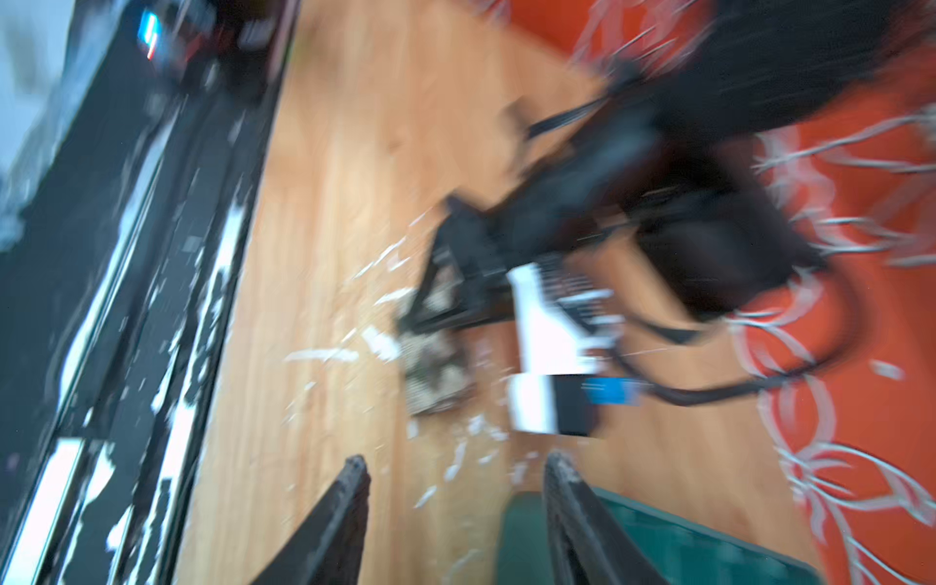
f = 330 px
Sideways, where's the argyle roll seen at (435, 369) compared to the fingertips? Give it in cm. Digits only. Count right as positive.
-1.4
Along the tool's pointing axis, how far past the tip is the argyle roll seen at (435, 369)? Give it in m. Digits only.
0.129
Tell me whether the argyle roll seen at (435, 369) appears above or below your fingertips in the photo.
above
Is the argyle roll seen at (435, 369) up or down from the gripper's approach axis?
down
